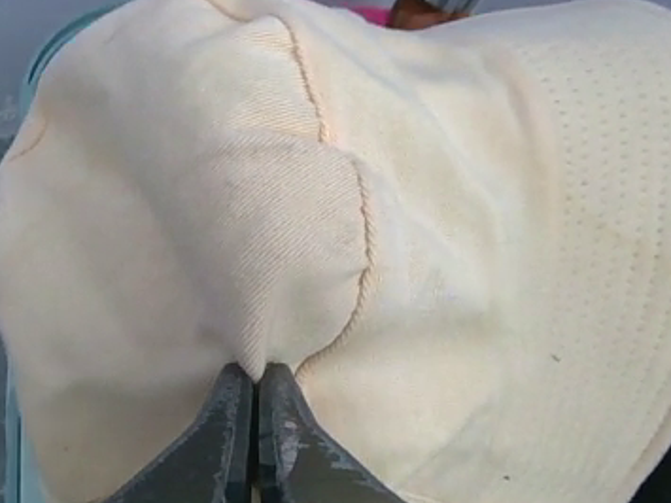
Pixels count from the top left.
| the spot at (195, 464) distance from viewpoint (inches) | 3.6 |
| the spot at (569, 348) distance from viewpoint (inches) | 8.2 |
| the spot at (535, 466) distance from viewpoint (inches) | 8.3 |
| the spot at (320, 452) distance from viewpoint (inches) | 3.8 |
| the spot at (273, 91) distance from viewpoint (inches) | 6.1 |
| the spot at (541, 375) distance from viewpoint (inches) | 8.2 |
